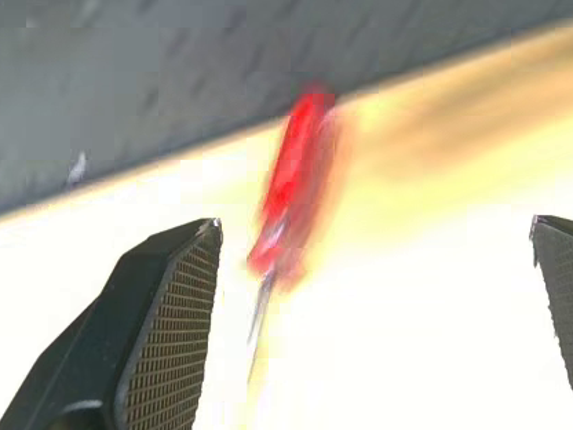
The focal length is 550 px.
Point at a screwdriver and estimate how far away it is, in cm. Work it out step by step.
Pixel: (302, 167)
Edge pixels: (250, 351), (323, 89)
Apparent span = √((323 − 250)² + (351 − 89)²) = 272 px
Actual span ≈ 12.0 cm
Distance = focal length × actual span / apparent span = 550 × 12.0 / 272 = 24.3 cm
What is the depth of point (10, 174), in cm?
25.0
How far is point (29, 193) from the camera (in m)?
0.263
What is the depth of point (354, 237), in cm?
22.5
